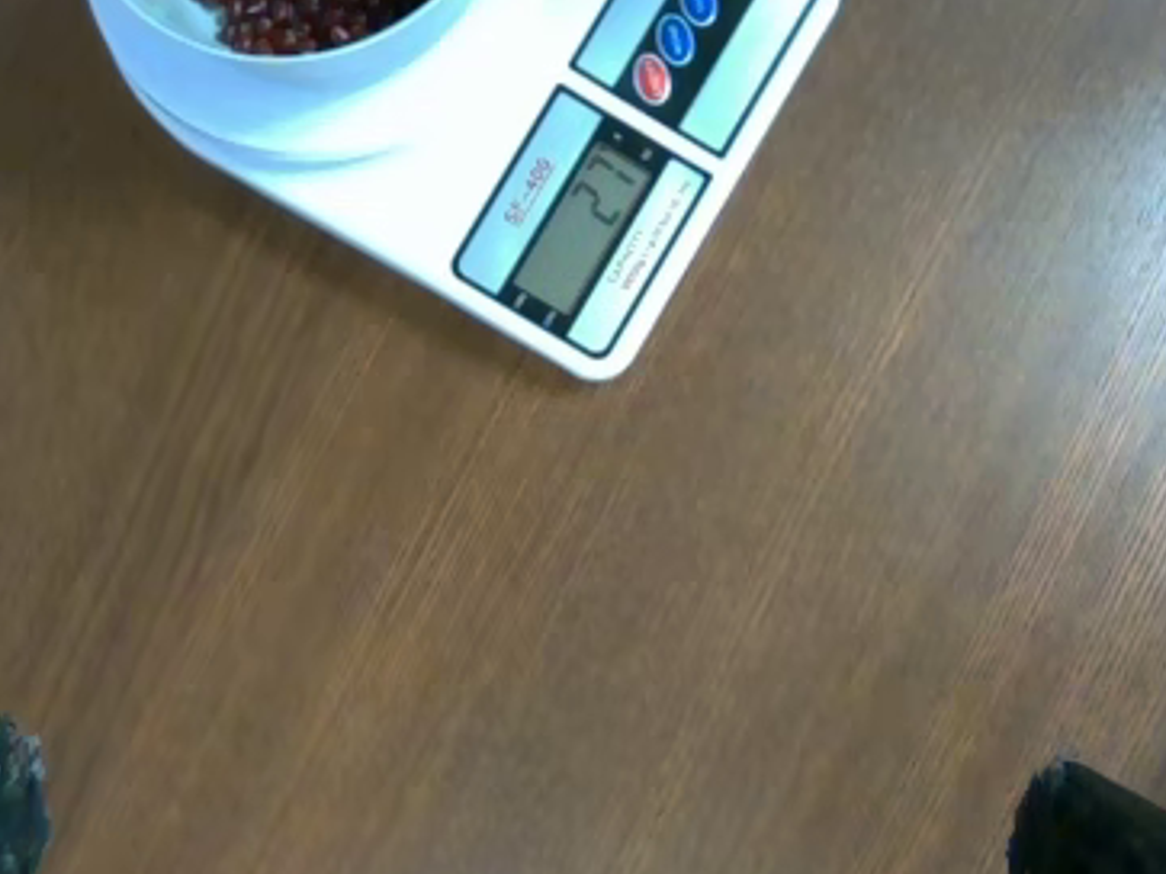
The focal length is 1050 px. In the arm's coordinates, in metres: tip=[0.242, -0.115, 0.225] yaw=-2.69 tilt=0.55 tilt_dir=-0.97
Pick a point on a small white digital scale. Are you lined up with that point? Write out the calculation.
Small white digital scale: at (525, 165)
Going straight down, the gripper lands at: (604, 617)
Offset right in the image ≈ -0.025 m
Offset up in the image ≈ 0.139 m
Image right, in the arm's axes = (cos(yaw), sin(yaw)) = (cos(-2.69), sin(-2.69)) = (-0.900, -0.436)
Image up, in the arm's axes = (-sin(yaw), cos(yaw)) = (0.436, -0.900)
Move = offset right × image right + offset up × image up = -0.025 × (-0.900, -0.436) + 0.139 × (0.436, -0.900) = (0.083, -0.114) m
Goal = tip + move = (0.242, -0.115) + (0.083, -0.114) = (0.325, -0.229) m
Length of the move = √(0.083² + (-0.114)²) = 0.141 m
Lined up (within 0.02 m)? 0.141 ≥ 0.02, so no
